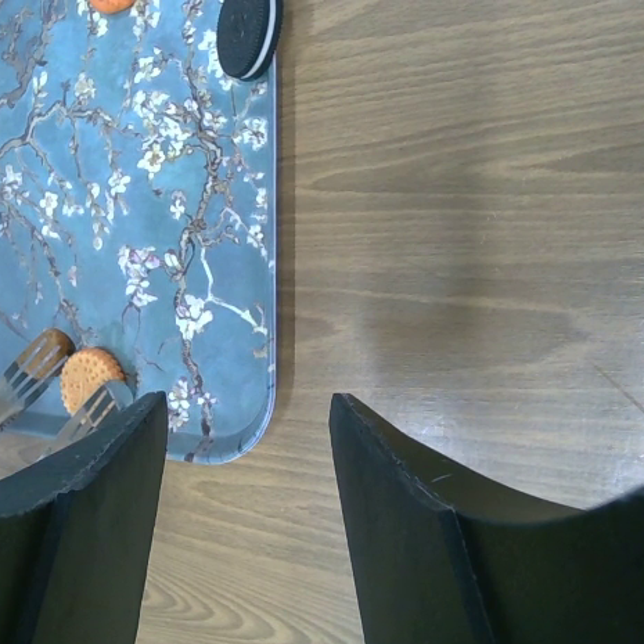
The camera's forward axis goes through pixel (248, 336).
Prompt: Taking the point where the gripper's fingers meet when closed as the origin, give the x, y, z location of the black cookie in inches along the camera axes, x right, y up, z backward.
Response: (0.1, 6.4, -4.0)

